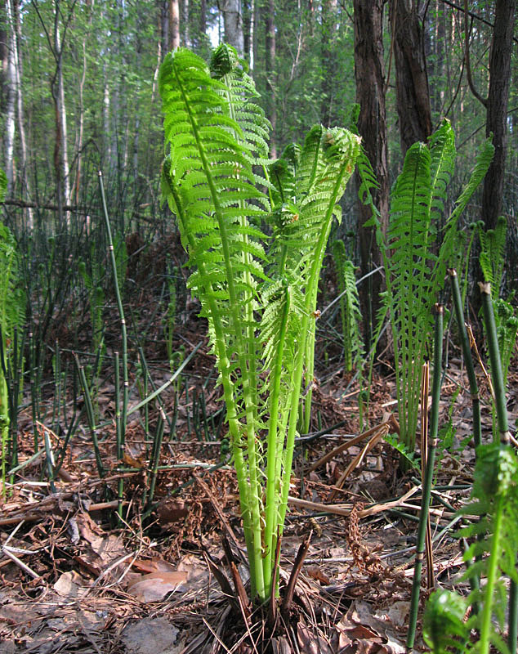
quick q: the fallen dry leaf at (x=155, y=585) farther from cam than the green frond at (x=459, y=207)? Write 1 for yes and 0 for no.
0
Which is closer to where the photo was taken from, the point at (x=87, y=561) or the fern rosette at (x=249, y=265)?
The fern rosette at (x=249, y=265)
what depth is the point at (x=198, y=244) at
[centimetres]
57.0 centimetres
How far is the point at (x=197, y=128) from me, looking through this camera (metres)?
0.537 metres
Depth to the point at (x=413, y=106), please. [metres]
1.257 metres
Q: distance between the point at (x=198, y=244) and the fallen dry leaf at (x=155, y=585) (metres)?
0.401 metres
